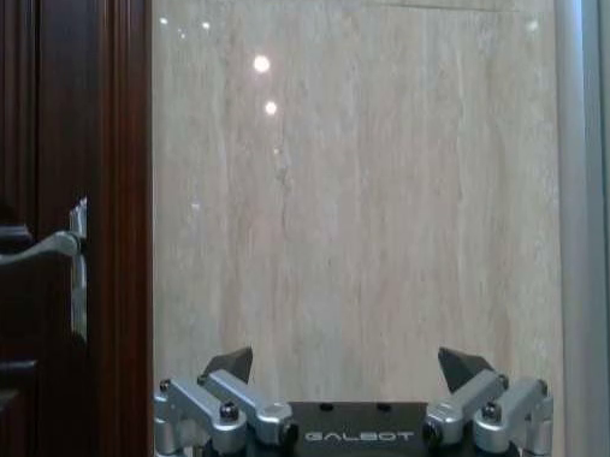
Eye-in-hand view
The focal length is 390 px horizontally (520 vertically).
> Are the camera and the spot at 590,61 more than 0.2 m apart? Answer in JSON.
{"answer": true}
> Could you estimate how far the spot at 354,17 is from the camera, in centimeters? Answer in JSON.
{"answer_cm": 47}
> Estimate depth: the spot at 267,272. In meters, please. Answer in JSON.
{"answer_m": 0.46}
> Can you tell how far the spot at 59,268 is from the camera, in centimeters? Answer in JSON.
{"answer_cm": 55}
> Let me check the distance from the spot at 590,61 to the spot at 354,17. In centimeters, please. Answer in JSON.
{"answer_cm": 29}
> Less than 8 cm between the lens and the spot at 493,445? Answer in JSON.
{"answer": false}
